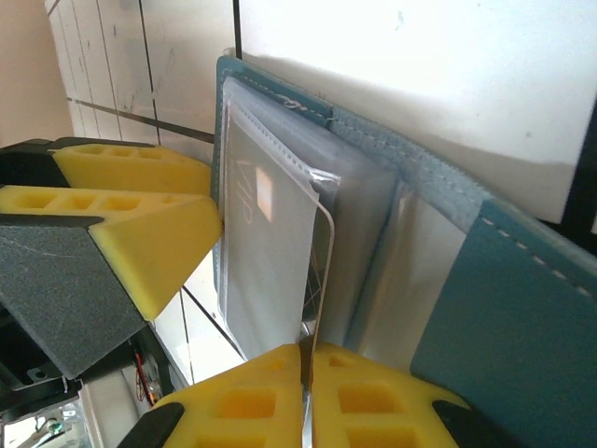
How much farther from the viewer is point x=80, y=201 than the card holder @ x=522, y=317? 58 mm
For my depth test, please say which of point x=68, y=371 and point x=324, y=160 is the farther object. Point x=68, y=371
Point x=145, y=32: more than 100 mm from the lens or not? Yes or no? Yes
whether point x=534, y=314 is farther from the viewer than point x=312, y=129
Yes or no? No
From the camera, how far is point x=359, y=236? 75 mm
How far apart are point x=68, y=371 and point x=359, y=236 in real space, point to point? 103 mm
